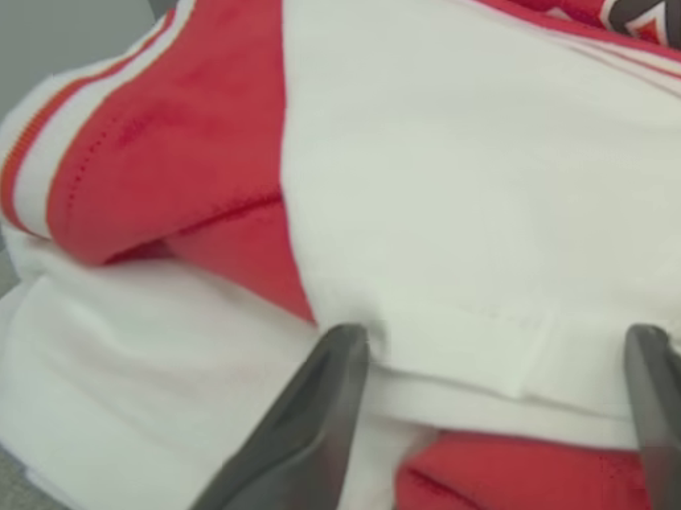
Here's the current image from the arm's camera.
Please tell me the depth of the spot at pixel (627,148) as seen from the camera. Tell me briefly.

Roughly 114mm from the viewpoint.

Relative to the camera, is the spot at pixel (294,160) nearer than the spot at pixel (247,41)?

Yes

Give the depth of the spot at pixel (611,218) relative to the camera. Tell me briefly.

Looks like 108mm.

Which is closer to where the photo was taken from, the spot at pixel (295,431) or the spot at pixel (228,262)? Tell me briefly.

the spot at pixel (295,431)

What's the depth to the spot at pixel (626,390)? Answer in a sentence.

The depth is 92mm.

